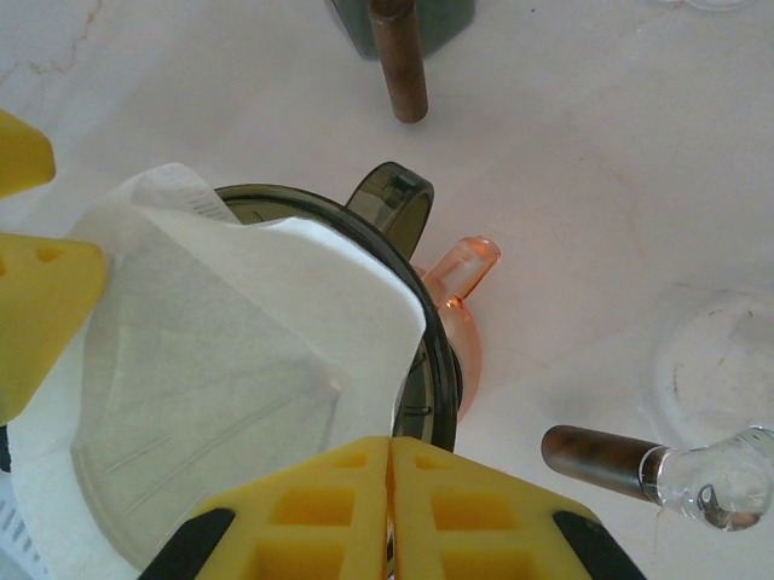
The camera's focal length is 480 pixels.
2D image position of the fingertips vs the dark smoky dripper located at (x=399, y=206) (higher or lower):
lower
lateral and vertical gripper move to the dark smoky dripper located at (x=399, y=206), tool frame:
0.2 centimeters to the right, 3.7 centimeters up
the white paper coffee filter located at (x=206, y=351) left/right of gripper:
left
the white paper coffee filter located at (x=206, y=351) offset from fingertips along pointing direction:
3.7 centimeters
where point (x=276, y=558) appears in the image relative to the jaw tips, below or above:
below
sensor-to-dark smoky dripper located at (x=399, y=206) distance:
12.1 centimeters
